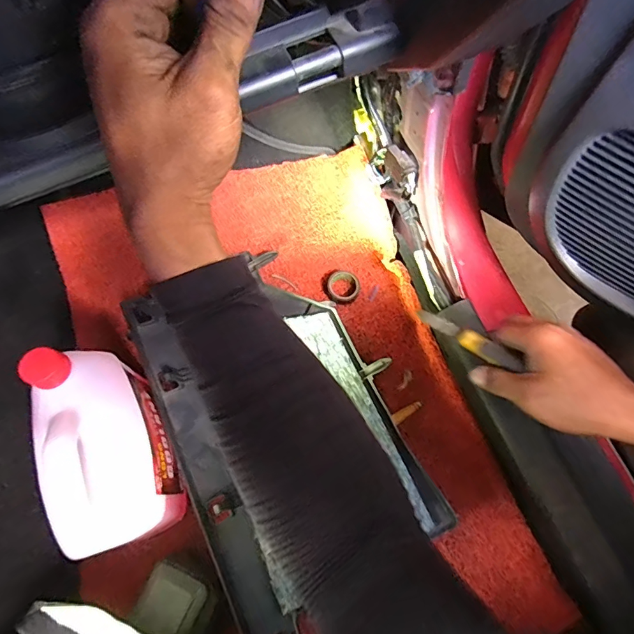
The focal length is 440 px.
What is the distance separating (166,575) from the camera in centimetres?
42.3

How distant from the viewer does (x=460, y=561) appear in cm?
47.7

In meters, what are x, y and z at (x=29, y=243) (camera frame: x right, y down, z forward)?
(-0.356, -0.094, 0.570)

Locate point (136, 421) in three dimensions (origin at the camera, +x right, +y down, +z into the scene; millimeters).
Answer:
(-165, 95, 429)

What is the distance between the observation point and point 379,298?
1.985ft

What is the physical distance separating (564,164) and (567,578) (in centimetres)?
38.7

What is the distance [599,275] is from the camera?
41.2 centimetres

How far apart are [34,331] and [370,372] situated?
0.412 m

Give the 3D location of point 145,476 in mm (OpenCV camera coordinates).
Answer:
(-150, 138, 412)

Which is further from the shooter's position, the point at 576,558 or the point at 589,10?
the point at 576,558

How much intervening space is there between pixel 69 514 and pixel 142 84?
319 millimetres

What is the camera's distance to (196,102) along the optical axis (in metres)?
0.192

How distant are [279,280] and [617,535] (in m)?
0.463

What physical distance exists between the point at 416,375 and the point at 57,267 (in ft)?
1.591

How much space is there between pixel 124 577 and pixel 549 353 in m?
0.499

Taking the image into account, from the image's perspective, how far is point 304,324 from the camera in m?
0.546

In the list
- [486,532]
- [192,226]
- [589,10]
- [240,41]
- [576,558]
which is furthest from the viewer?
[486,532]

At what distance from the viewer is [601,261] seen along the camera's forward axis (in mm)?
401

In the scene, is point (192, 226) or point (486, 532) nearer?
point (192, 226)

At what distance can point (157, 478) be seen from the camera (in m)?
0.429

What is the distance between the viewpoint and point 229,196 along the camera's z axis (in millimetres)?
604

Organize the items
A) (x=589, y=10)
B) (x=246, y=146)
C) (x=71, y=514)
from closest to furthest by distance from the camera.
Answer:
(x=589, y=10) → (x=71, y=514) → (x=246, y=146)

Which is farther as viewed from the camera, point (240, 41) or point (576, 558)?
point (576, 558)
